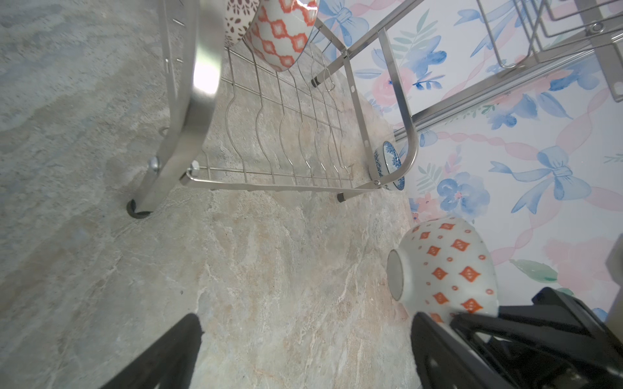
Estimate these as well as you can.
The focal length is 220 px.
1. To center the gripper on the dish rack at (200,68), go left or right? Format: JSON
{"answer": "left"}
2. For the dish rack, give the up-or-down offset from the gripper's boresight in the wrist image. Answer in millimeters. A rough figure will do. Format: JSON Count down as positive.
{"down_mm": -92}
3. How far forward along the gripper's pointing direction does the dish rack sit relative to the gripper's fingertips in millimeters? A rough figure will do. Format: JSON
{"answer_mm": 37}
